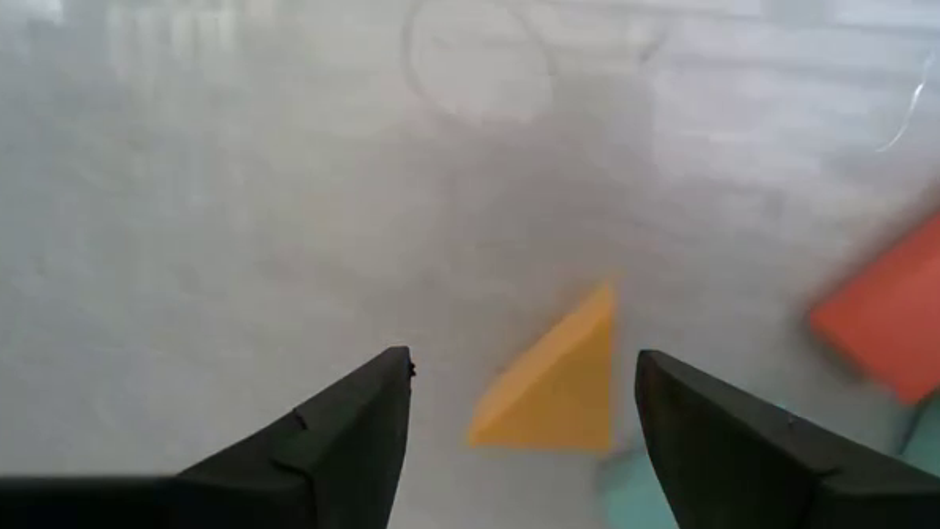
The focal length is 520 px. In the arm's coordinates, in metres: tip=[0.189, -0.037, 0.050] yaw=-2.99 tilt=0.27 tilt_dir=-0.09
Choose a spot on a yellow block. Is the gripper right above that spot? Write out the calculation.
Yellow block: at (542, 409)
Spot straight below the gripper: (561, 287)
Error right in the image ≈ 0.000 m
Error up in the image ≈ -0.026 m
Image right, in the arm's axes = (cos(yaw), sin(yaw)) = (cos(-2.99), sin(-2.99)) = (-0.989, -0.151)
Image up, in the arm's axes = (-sin(yaw), cos(yaw)) = (0.151, -0.989)
Move = error right × image right + error up × image up = 0.000 × (-0.989, -0.151) + (-0.026) × (0.151, -0.989) = (-0.004, 0.026) m
Target = tip + move = (0.189, -0.037) + (-0.004, 0.026) = (0.185, -0.011) m
Length of the move = √((-0.004)² + 0.026²) = 0.026 m
Lined up (within 0.02 m)? 0.026 ≥ 0.02, so no
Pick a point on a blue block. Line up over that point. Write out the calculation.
Blue block: at (631, 495)
Spot straight below the gripper: (561, 287)
Error right in the image ≈ 0.028 m
Error up in the image ≈ -0.064 m
Image right, in the arm's axes = (cos(yaw), sin(yaw)) = (cos(-2.99), sin(-2.99)) = (-0.989, -0.151)
Image up, in the arm's axes = (-sin(yaw), cos(yaw)) = (0.151, -0.989)
Move = error right × image right + error up × image up = 0.028 × (-0.989, -0.151) + (-0.064) × (0.151, -0.989) = (-0.037, 0.059) m
Target = tip + move = (0.189, -0.037) + (-0.037, 0.059) = (0.152, 0.022) m
Length of the move = √((-0.037)² + 0.059²) = 0.070 m
Already lined up (within 0.02 m)? 0.070 ≥ 0.02, so no
